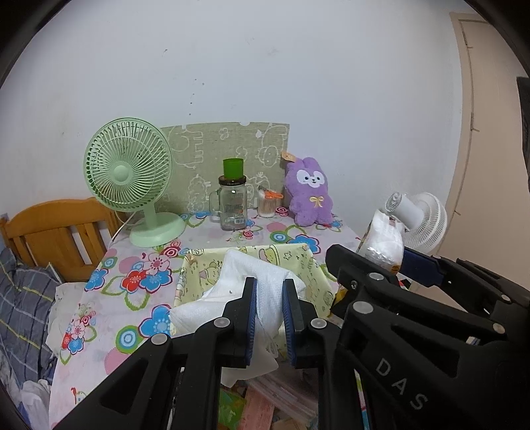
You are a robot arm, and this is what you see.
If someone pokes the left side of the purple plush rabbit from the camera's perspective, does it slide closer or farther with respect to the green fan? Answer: Farther.
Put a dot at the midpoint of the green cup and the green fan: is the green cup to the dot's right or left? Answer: Right.
